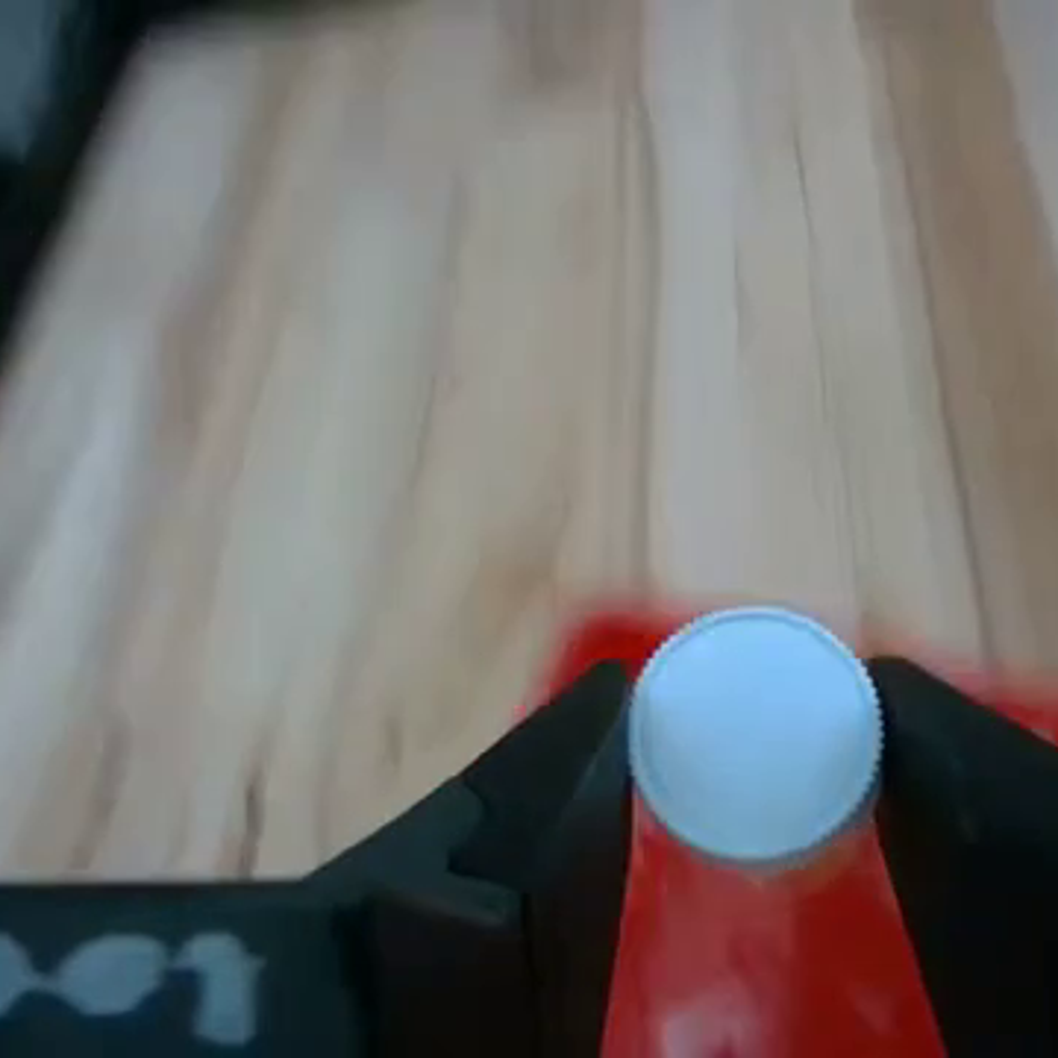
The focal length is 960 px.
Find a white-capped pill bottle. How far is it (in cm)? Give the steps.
Position in the image: (753, 733)
Edge pixels: (756, 606), (756, 862)
Apparent size = 862 − 606 = 256 px
Actual size ≈ 2.6 cm
Distance = focal length × actual size / apparent size = 960 × 2.6 / 256 = 9.8 cm
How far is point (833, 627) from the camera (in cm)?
21.9
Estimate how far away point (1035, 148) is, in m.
0.276
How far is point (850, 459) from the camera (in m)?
0.239
